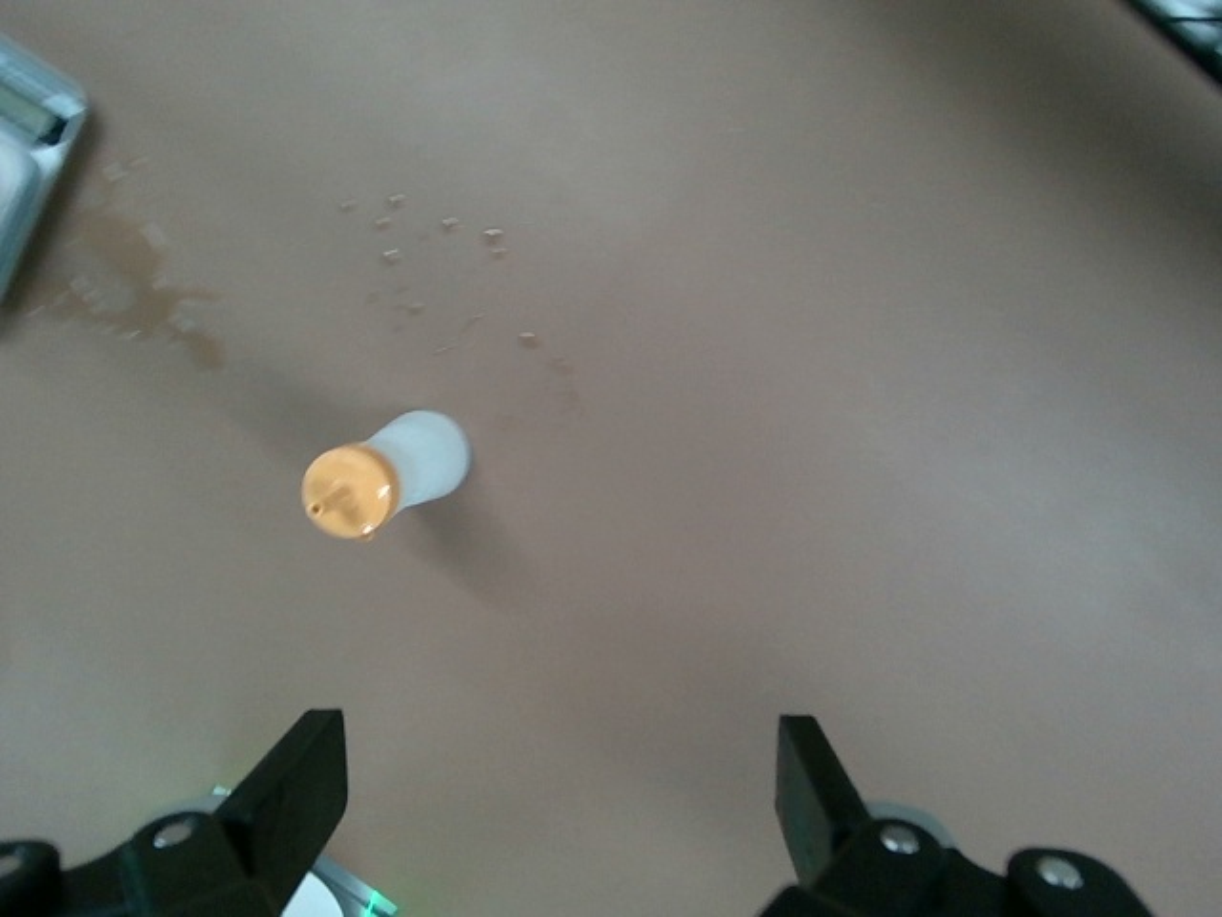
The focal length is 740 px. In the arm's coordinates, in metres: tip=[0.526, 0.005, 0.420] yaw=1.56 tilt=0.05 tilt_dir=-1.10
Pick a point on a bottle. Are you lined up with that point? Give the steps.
Bottle: pixel (413, 463)
Where the gripper would land: (619, 462)
Gap right in the image: about -0.133 m
Gap up in the image: about 0.015 m
Image right, in the arm's axes = (cos(yaw), sin(yaw)) = (cos(1.56), sin(1.56)) = (0.011, 1.000)
Image up, in the arm's axes = (-sin(yaw), cos(yaw)) = (-1.000, 0.011)
Move = gap right * image right + gap up * image up = -0.133 * (0.011, 1.000) + 0.015 * (-1.000, 0.011) = (-0.016, -0.133) m
New position = tip + move = (0.526, 0.005) + (-0.016, -0.133) = (0.510, -0.128) m
Length of the move = sqrt((-0.016)^2 + (-0.133)^2) = 0.134 m
Lined up (within 0.02 m)? 0.134 >= 0.02, so no
